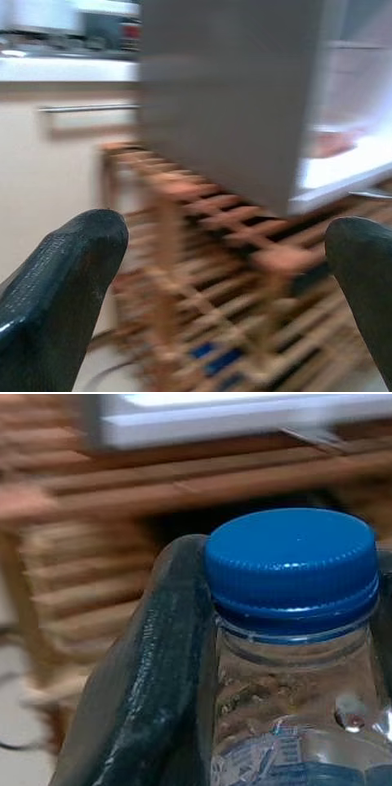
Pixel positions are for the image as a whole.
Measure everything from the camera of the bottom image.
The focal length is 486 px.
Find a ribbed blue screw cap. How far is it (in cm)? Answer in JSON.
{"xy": [293, 562], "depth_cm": 7.0}
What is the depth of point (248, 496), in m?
0.380
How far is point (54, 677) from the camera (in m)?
0.401
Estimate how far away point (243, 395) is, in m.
0.409
